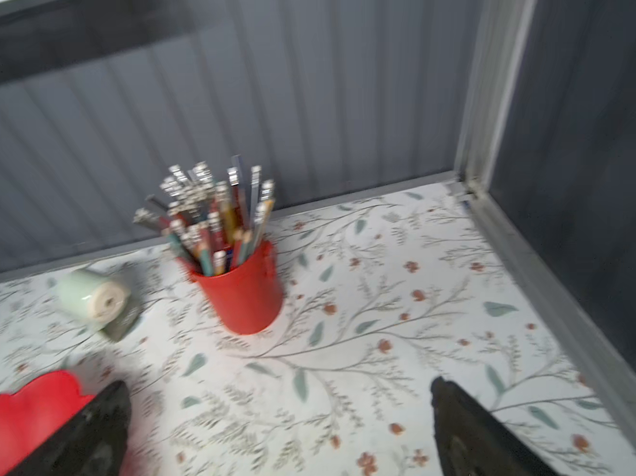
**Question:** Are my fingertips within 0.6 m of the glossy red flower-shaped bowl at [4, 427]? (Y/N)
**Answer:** Y

